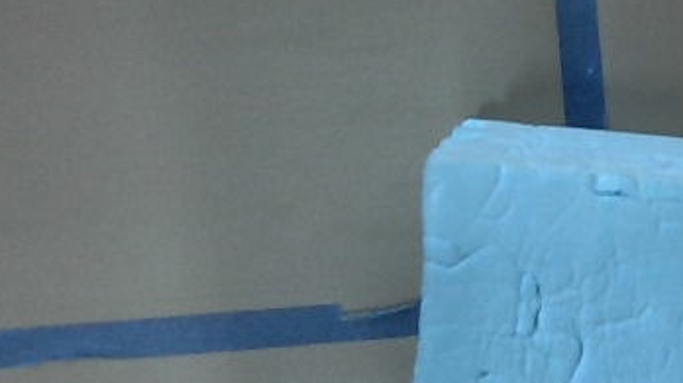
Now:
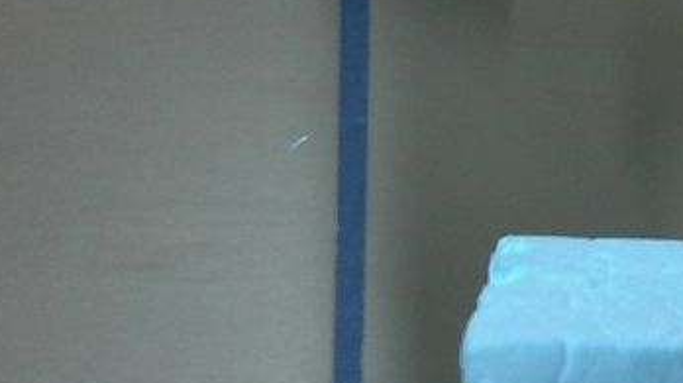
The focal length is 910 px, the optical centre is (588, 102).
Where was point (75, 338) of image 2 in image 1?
[155, 217]
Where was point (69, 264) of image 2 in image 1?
[131, 98]
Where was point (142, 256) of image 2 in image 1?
[243, 75]
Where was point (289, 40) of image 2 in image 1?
out of view
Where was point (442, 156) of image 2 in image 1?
out of view
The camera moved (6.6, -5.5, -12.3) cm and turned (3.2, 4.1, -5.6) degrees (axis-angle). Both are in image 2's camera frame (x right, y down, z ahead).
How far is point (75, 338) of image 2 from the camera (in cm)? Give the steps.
Same point in image 1: (155, 217)
Lens distortion: small
Without the rotation = (155, 217) rotated by (-3.2, -4.1, 5.6) degrees = (56, 226)
Disparity in y = 226 - 338 = -112 px
Pixels from centre = 226 - 102 = 124 px
Depth = (focal length * move down - pixels from centre * move ahead) / disparity = (910 * (-5.5) - 124 * (-12.3)) / (-112) = (-5005 - (-1525.2)) / (-112) = -3479.8 / (-112) = 31.1 cm
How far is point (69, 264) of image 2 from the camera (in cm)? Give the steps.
Same point in image 1: (131, 98)
Lens distortion: small
Without the rotation = (131, 98) rotated by (-3.2, -4.1, 5.6) degrees = (47, 100)
Disparity in y = 100 - 264 = -164 px
Pixels from centre = 100 - 102 = -2 px
Depth = (focal length * move down - pixels from centre * move ahead) / disparity = (910 * (-5.5) - (-2) * (-12.3)) / (-164) = (-5005 - 24.6) / (-164) = -5029.6 / (-164) = 30.7 cm
